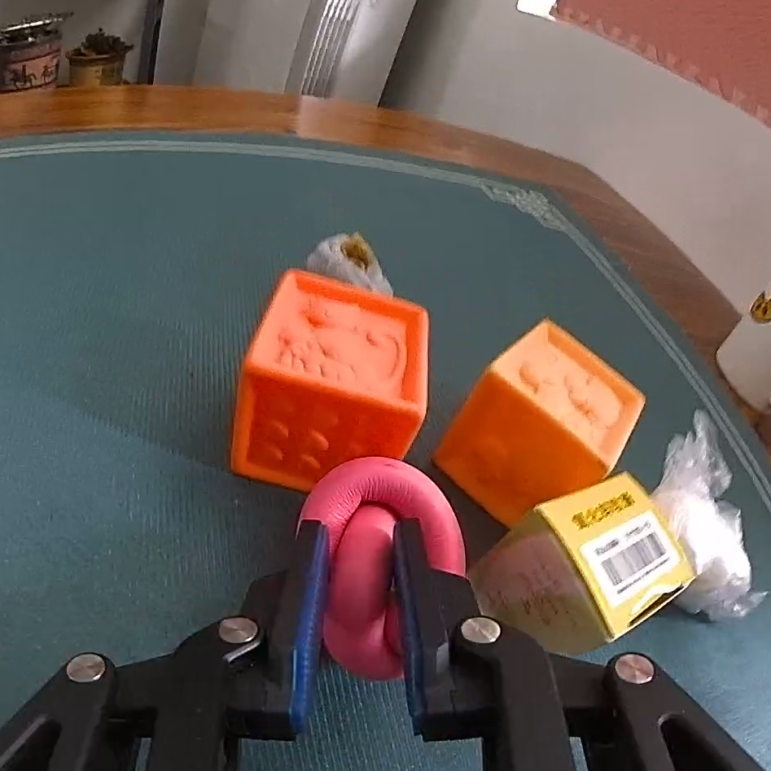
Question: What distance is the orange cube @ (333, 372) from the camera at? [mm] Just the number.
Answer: 142

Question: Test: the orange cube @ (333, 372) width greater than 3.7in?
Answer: no

